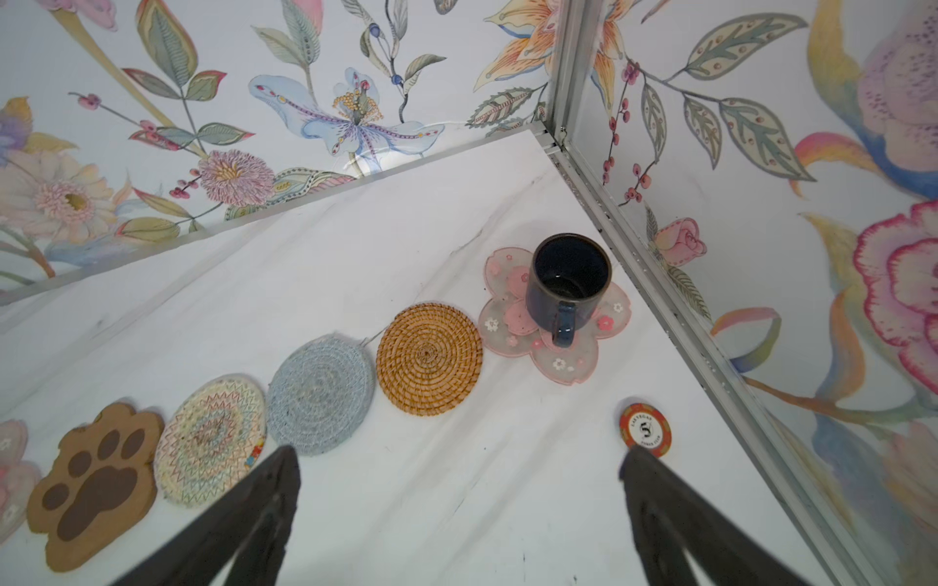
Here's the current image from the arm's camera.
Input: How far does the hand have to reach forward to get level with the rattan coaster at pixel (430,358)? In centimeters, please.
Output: roughly 19.8 centimeters
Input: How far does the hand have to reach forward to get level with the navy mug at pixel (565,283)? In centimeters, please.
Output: roughly 23.1 centimeters
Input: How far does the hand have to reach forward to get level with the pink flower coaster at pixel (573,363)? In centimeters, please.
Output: roughly 18.3 centimeters
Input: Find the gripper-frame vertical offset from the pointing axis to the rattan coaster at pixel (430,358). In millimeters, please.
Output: down 128 millimeters
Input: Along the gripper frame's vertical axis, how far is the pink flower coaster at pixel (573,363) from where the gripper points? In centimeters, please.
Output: down 12.3 centimeters
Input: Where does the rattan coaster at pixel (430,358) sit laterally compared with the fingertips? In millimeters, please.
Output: left 23 millimeters
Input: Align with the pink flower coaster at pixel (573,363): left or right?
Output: right
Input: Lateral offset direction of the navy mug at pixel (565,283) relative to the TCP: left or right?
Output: right
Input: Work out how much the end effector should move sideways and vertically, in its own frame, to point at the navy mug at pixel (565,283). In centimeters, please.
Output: right 11.4 centimeters; down 6.8 centimeters
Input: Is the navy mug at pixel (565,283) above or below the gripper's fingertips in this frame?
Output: above
